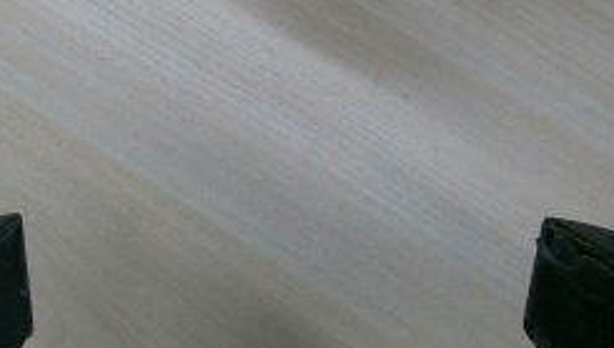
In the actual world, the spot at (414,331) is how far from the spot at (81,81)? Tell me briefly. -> ~115 millimetres
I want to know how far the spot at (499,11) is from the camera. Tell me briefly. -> Its depth is about 180 millimetres.
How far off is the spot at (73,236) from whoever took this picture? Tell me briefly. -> 137 millimetres from the camera.
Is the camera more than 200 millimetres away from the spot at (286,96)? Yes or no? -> no
